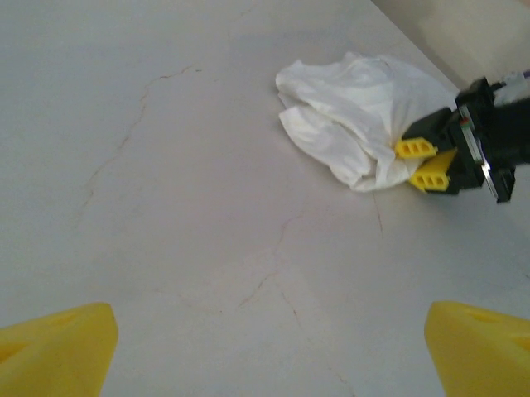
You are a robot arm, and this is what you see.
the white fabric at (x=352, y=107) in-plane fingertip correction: 4 in to the right, 0 in up.
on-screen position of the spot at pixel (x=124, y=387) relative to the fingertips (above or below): Below.
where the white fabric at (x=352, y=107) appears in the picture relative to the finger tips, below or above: Above.
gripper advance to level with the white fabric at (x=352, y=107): 12 in.
